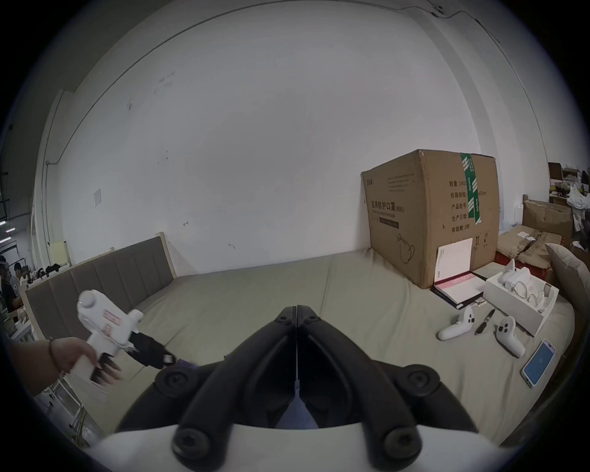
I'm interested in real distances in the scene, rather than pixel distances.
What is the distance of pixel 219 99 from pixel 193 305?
136.2cm

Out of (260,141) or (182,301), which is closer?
(182,301)

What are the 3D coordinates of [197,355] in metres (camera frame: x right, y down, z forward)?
(-0.292, 0.357, 0.388)

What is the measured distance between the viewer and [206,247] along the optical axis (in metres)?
1.167

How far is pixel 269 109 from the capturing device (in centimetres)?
96.4

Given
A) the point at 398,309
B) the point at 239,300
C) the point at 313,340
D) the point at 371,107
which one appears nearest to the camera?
the point at 313,340

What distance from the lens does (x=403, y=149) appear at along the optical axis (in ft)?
3.160

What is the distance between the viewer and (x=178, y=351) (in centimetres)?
40.0

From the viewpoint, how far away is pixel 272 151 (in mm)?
1028

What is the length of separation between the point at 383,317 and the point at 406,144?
3.765 ft

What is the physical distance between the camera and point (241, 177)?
106.5 cm

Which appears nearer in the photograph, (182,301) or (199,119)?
(182,301)

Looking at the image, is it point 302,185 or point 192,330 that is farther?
point 302,185

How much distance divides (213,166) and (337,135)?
2.822ft

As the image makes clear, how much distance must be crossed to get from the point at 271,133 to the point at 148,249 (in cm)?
117.9

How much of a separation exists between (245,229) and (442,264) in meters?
1.098

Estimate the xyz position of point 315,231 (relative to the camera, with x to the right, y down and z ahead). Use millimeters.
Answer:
(130, -29, 1122)

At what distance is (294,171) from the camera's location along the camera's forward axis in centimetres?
105.2

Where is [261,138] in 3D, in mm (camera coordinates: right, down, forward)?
(-221, -638, 1010)

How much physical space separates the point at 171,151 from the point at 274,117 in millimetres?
832

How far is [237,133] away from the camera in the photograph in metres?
1.004

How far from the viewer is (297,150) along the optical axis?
3.353 feet

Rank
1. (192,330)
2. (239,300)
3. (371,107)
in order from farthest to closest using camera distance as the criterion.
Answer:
1. (371,107)
2. (239,300)
3. (192,330)
